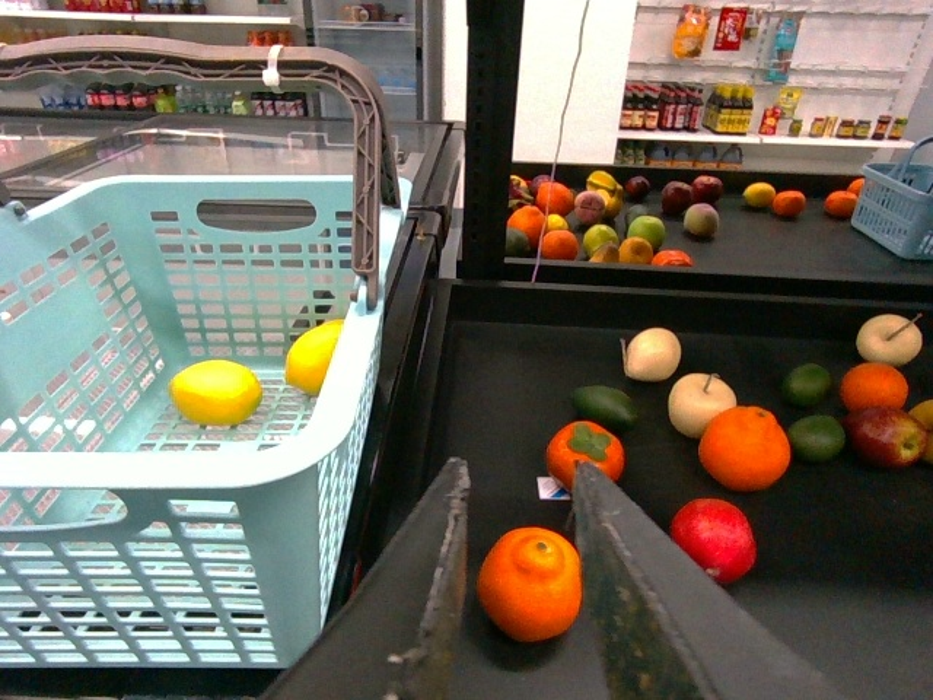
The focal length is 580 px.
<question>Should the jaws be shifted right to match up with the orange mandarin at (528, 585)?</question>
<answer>Yes.</answer>
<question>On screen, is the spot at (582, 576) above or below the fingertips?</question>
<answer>Below.</answer>
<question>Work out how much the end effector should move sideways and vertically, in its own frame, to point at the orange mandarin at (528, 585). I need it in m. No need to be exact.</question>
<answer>0.04 m right, then 0.34 m down.</answer>
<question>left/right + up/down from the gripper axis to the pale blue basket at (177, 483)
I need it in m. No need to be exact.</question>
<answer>0.10 m left, then 0.06 m down.</answer>
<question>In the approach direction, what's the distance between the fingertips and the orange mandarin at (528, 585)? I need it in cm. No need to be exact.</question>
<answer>Approx. 25 cm.</answer>
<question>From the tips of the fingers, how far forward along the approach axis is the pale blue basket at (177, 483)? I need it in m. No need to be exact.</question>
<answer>Approx. 0.07 m.</answer>
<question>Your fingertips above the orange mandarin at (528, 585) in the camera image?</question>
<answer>Yes.</answer>
